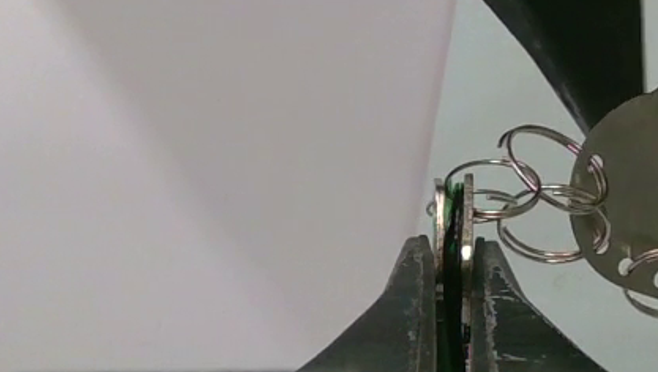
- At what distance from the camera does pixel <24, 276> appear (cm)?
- I'd estimate 67.4 centimeters.
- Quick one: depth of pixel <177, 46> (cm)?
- 76.2 centimeters from the camera.
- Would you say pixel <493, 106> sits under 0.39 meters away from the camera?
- no
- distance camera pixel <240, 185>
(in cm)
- Close to 76.2 centimeters.
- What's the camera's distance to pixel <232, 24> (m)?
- Around 0.790 meters.
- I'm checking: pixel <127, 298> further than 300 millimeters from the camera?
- yes
